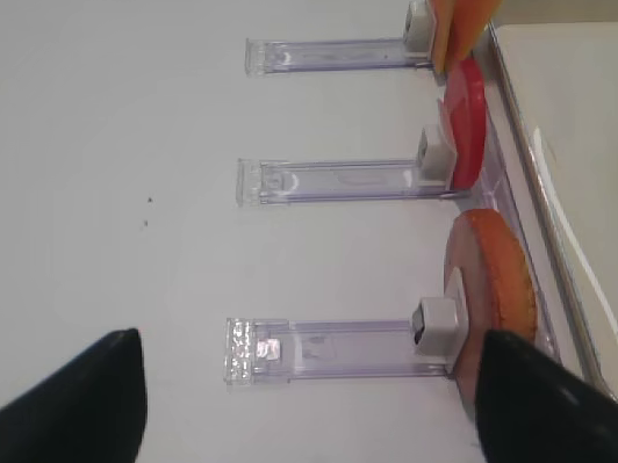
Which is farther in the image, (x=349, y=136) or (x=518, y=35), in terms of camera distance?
(x=518, y=35)

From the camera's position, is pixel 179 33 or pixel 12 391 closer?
pixel 12 391

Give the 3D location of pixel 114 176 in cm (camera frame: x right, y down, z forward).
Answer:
(-13.9, -3.9, 40.6)

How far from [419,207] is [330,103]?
120mm

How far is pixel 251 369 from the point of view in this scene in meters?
0.320

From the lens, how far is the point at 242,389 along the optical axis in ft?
1.029

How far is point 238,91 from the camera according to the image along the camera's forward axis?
0.457 metres

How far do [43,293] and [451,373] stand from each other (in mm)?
246

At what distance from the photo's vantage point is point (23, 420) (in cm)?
8.1

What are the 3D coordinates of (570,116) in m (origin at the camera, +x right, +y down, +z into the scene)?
(0.196, -0.086, 0.428)

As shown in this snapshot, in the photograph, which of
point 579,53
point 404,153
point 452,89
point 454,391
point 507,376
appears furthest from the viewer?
point 579,53

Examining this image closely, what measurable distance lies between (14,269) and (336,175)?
0.219 metres

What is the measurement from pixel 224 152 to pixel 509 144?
0.206m

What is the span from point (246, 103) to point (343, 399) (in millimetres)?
246

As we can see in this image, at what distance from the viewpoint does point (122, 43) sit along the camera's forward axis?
498 millimetres

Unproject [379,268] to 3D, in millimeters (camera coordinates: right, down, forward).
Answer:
(44, 23, 356)

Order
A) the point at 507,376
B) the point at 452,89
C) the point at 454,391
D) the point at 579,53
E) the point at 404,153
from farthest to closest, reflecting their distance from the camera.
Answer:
the point at 579,53, the point at 404,153, the point at 452,89, the point at 454,391, the point at 507,376

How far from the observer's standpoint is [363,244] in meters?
0.367

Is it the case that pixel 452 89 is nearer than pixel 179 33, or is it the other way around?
pixel 452 89

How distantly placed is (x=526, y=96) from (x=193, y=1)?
0.312 metres

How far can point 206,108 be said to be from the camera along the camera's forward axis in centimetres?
44.6

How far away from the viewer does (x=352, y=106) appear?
44.3cm

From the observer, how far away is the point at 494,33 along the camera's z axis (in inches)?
17.95
